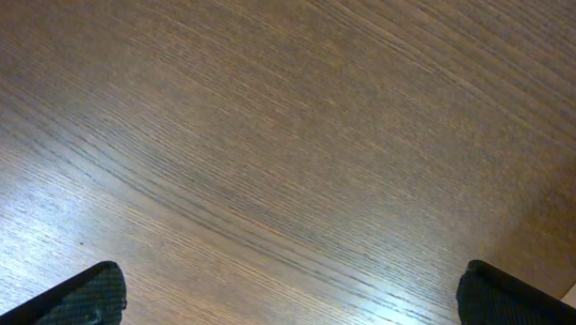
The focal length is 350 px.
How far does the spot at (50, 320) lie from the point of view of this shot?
The depth is 6.9cm.

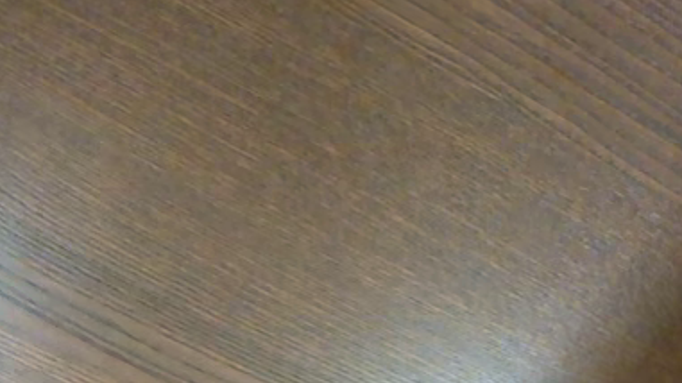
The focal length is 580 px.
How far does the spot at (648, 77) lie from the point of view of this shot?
The depth is 22.8cm.

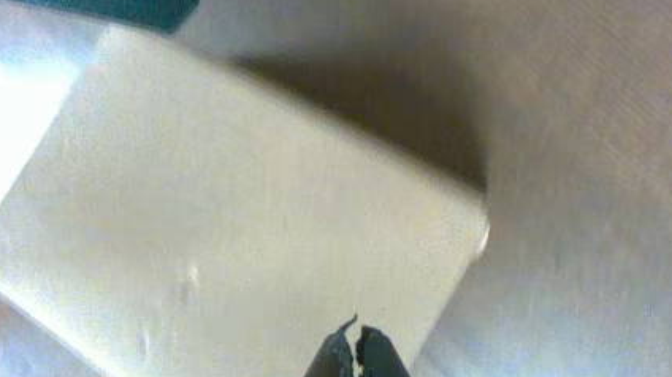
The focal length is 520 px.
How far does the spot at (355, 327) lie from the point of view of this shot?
The depth is 20.5cm.

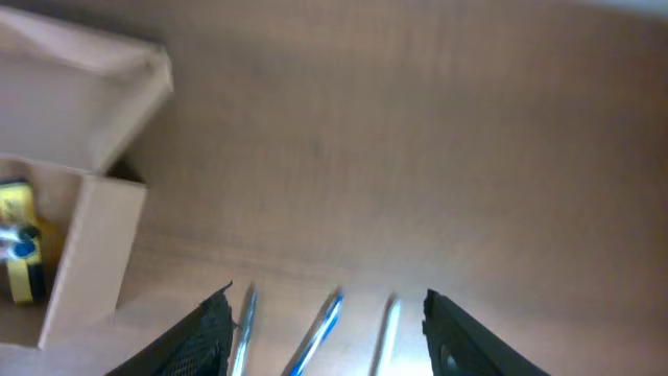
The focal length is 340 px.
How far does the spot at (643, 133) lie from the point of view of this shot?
The depth is 42.2cm.

